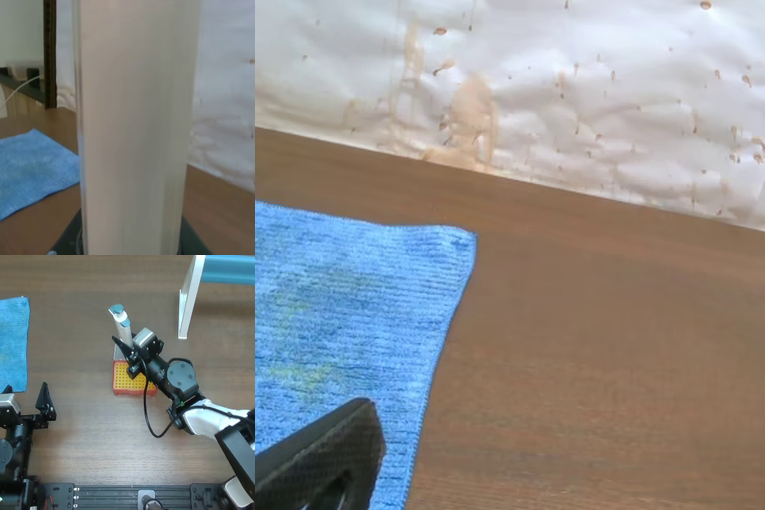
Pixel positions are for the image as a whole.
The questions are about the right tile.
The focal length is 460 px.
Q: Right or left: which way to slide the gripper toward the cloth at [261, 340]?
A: left
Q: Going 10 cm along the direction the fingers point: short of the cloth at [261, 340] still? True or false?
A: true
